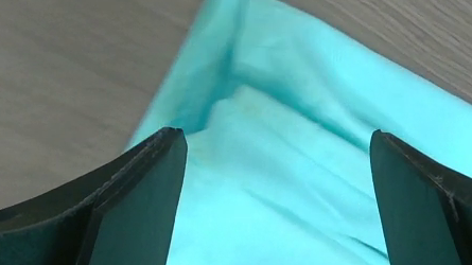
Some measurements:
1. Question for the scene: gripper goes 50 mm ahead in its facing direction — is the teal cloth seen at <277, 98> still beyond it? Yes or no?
yes
